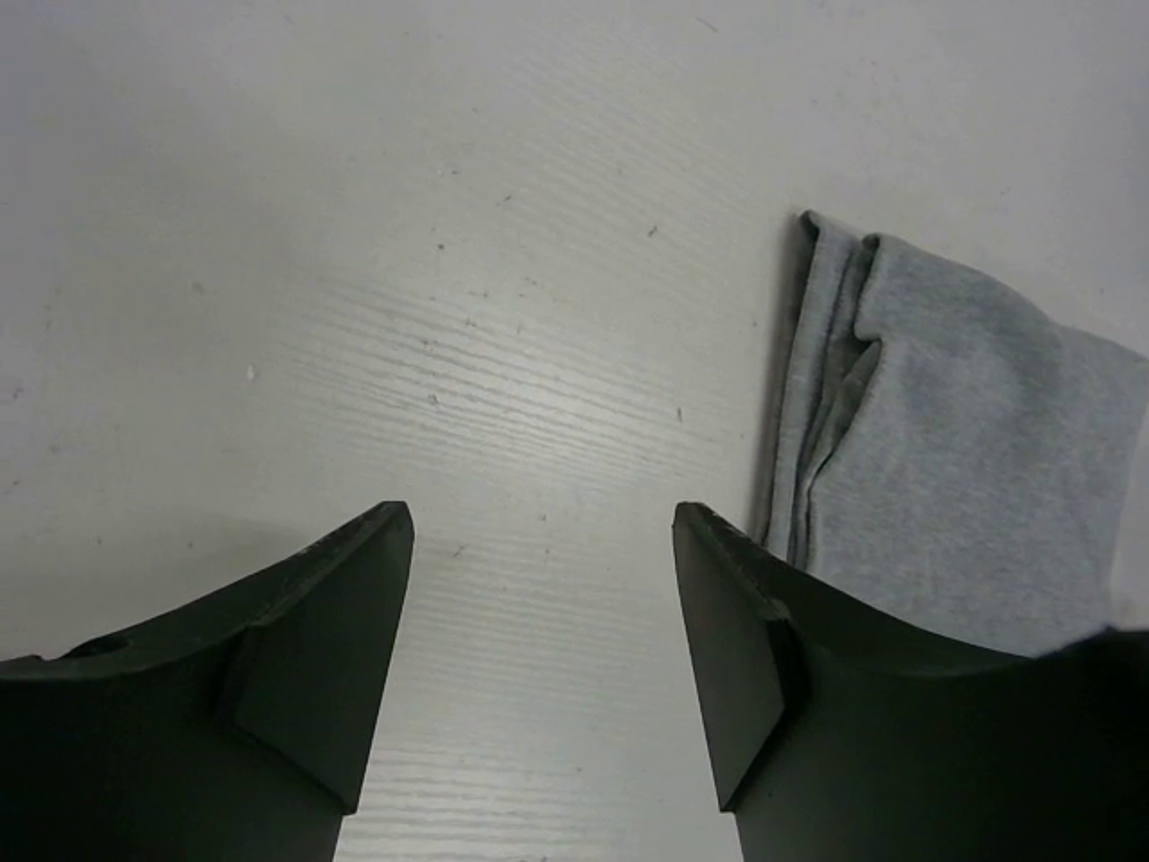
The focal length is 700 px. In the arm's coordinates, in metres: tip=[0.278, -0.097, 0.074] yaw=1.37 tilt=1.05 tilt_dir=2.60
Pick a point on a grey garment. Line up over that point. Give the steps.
Grey garment: at (959, 430)
Spot straight below the gripper: (437, 513)
Gap right in the picture ≈ 0.217 m
Gap up in the picture ≈ 0.031 m
Picture right, in the arm's axes = (cos(yaw), sin(yaw)) = (cos(1.37), sin(1.37)) = (0.199, 0.980)
Picture up, in the arm's axes = (-sin(yaw), cos(yaw)) = (-0.980, 0.199)
Move = gap right × picture right + gap up × picture up = 0.217 × (0.199, 0.980) + 0.031 × (-0.980, 0.199) = (0.013, 0.219) m
New position = tip + move = (0.278, -0.097) + (0.013, 0.219) = (0.291, 0.122) m
Length of the move = √(0.013² + 0.219²) = 0.219 m
Lined up before the move (within 0.02 m)? 0.219 ≥ 0.02, so no
